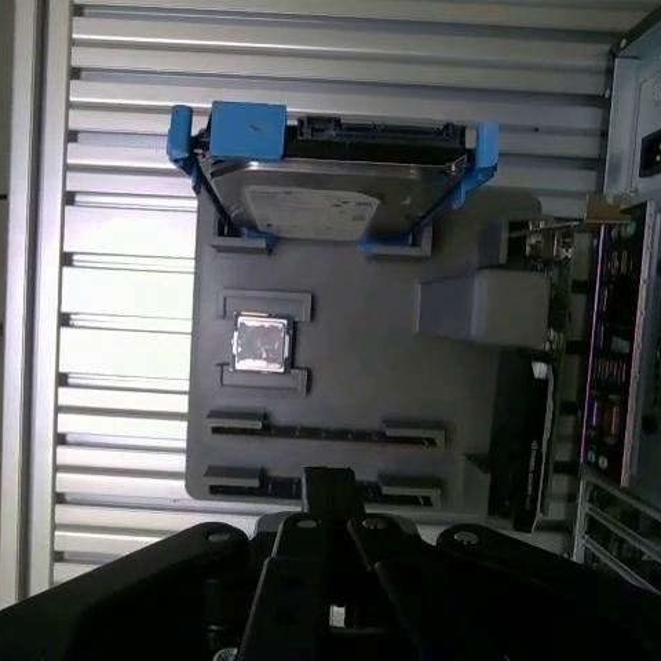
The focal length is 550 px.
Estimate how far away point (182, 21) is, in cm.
34.2
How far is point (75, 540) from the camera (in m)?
0.36
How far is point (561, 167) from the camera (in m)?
0.34
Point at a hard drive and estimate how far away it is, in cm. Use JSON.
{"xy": [309, 207], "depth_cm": 25.1}
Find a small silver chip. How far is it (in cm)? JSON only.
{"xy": [259, 343], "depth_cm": 33.3}
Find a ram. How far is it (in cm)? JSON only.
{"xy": [324, 430], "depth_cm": 34.6}
